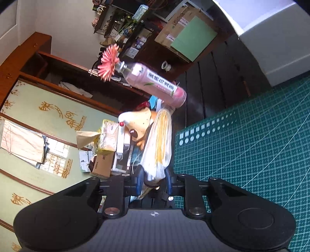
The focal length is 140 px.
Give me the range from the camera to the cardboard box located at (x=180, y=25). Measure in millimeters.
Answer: About 1169 mm.
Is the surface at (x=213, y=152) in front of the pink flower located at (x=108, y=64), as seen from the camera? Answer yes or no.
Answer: Yes.
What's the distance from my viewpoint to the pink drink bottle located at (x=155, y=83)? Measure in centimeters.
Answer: About 36.2 cm.
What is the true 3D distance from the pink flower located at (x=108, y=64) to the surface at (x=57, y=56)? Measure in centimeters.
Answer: About 303.1 cm.
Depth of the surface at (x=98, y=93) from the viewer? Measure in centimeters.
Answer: About 279.1 cm.
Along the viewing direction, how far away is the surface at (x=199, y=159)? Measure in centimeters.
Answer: About 29.0 cm.
